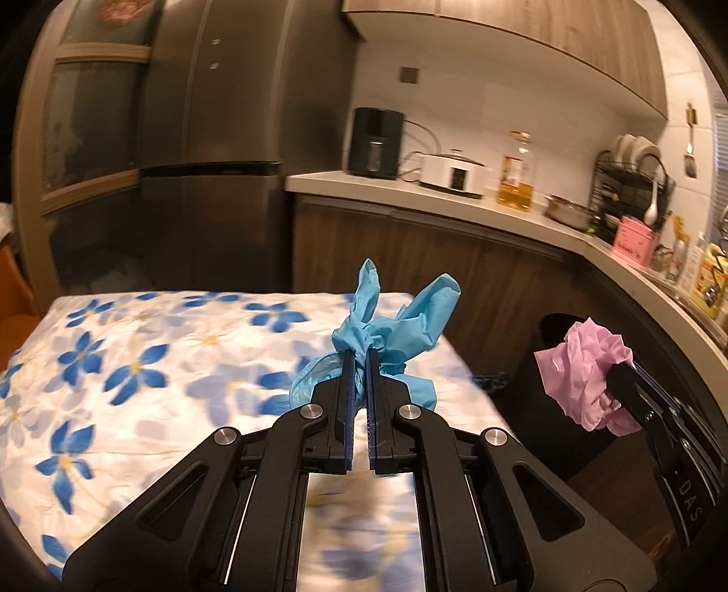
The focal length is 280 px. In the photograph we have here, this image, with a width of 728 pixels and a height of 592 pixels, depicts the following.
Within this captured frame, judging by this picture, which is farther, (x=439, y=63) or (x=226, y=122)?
(x=439, y=63)

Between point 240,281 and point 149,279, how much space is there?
626 mm

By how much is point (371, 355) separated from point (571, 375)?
0.109 m

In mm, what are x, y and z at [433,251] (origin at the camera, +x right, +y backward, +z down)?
(221, -815, -115)

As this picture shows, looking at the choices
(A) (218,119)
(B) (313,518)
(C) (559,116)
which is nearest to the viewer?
(B) (313,518)

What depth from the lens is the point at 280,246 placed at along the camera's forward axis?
34.20 inches

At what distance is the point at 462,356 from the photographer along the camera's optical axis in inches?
37.40

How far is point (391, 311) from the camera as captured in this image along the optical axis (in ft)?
1.550

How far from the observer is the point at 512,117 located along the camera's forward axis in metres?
0.983

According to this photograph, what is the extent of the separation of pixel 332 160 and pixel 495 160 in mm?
759

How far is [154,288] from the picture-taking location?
105.3cm

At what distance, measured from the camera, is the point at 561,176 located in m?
1.026

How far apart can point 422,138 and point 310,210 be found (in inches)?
27.20

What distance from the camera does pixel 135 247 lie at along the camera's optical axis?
3.188 ft

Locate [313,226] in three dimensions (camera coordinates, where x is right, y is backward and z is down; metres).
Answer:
(-0.155, -0.876, -0.206)

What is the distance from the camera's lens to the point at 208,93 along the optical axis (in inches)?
24.08

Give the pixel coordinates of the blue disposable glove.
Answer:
(387, 323)
